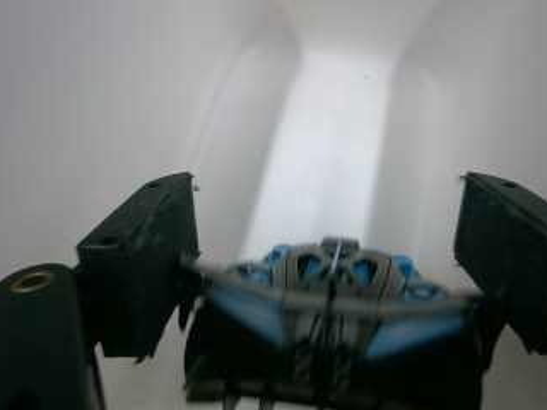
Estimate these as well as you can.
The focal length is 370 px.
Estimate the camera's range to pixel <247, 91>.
28.2 centimeters.
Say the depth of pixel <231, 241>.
24.0 centimeters.
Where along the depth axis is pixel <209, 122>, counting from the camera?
27.6 centimeters.
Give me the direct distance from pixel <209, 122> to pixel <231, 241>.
9.4 centimeters.
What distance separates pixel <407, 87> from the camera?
26.6 centimeters.
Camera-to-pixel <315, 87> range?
27.6 centimeters.
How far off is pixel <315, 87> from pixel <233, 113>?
6.4 centimeters.
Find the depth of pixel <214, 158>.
26.4 centimeters.
